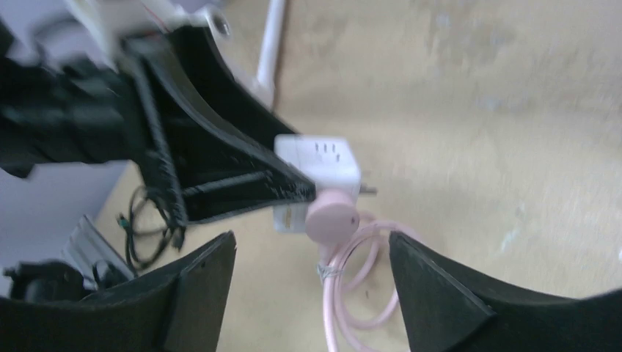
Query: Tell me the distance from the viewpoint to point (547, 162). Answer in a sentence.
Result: Along the camera's viewing axis, point (547, 162) is 25.8cm out.
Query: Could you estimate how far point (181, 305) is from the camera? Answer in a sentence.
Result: The camera sees point (181, 305) at a depth of 8.7cm.
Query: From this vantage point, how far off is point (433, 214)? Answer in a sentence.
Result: Looking through the camera, point (433, 214) is about 29.0cm away.
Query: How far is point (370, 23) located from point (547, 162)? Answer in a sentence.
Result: The estimated distance from point (547, 162) to point (370, 23) is 28.9cm.
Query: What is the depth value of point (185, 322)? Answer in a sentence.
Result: The distance between the lens and point (185, 322) is 9.0cm.
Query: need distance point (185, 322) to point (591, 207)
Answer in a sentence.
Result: The 3D distance between point (185, 322) and point (591, 207) comes to 28.0cm.
